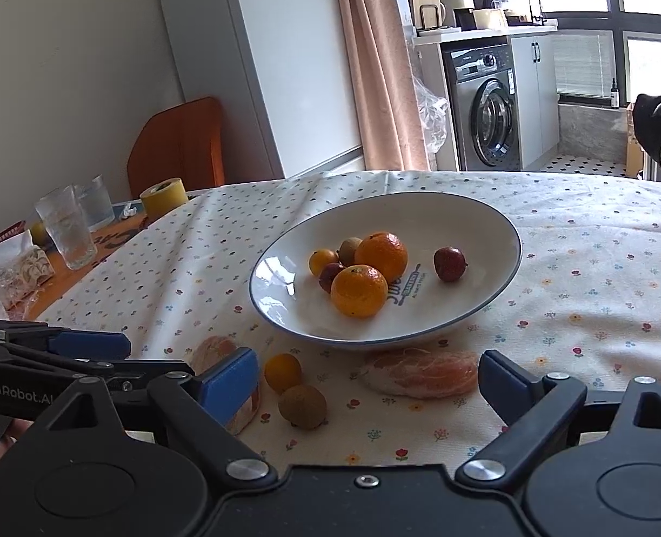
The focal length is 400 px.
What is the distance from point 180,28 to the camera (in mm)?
1154

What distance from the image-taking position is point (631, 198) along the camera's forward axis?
344mm

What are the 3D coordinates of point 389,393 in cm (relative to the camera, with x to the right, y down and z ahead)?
(3.3, 7.3, 22.5)

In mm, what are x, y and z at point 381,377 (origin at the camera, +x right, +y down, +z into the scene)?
(28, 62, 223)

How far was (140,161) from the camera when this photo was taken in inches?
51.12

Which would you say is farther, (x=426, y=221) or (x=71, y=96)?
(x=71, y=96)

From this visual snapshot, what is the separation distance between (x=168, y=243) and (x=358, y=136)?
0.92 m

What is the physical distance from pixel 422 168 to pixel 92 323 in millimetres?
1240

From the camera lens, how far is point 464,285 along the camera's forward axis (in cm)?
28.8

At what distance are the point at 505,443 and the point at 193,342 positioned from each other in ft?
0.99

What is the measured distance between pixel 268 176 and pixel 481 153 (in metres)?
1.08

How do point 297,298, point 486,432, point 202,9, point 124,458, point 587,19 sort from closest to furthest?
1. point 124,458
2. point 486,432
3. point 297,298
4. point 202,9
5. point 587,19

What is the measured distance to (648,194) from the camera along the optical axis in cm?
34.4

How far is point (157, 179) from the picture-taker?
1.28 meters

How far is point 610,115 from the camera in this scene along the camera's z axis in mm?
2012

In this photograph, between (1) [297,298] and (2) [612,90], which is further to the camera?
(2) [612,90]

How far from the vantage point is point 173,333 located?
0.34 m

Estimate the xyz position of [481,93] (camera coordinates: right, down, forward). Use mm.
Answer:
(679, -801, 1630)

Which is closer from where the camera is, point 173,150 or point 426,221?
point 426,221

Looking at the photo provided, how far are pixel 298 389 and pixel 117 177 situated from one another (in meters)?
1.39

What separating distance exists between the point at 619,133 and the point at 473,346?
267.4 centimetres

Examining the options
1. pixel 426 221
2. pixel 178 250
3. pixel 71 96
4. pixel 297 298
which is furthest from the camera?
pixel 71 96

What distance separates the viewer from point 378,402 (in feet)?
0.74
